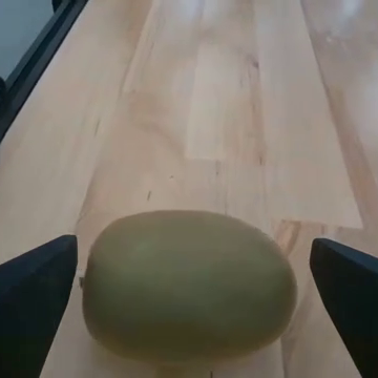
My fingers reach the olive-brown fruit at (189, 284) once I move 0.004 meters left, 0.003 meters down and 0.015 meters back.
